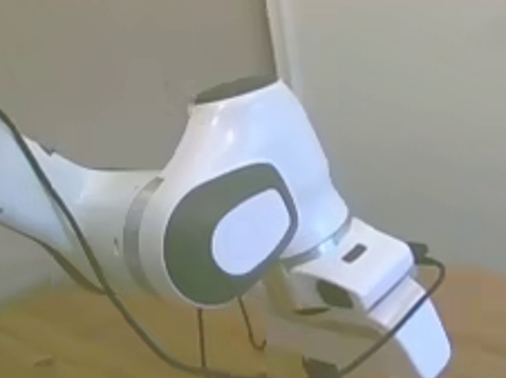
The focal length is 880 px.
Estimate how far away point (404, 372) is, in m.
0.660
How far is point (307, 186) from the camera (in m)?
0.646
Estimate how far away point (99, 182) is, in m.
0.654
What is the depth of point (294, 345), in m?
0.757
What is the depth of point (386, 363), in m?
0.671
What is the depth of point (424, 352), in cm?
64.3
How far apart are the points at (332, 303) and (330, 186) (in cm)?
8.7
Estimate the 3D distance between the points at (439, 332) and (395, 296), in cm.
4.6
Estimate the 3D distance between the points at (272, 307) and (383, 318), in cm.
15.5
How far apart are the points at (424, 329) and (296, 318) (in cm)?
13.4
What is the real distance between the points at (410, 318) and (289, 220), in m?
0.117
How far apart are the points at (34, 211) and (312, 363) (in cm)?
28.5
